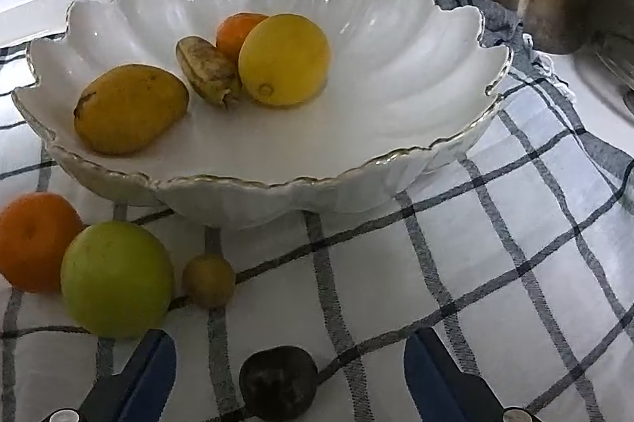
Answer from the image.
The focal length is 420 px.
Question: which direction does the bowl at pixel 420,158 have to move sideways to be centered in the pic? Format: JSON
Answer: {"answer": "left"}

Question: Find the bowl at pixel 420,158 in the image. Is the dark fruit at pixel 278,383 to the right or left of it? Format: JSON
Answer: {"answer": "left"}

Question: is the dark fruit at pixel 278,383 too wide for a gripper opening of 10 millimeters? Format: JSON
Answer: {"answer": true}

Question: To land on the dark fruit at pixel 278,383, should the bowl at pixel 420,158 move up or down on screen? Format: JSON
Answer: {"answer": "down"}

